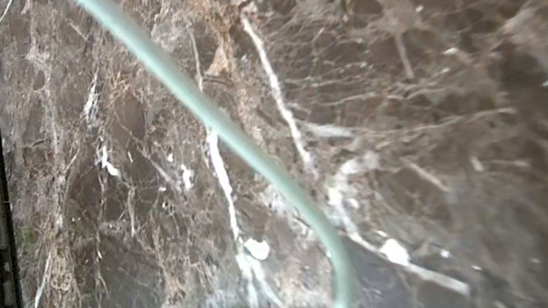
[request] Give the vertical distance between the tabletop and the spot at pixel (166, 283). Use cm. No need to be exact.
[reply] about 0 centimetres
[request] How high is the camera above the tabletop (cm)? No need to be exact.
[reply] about 17 centimetres
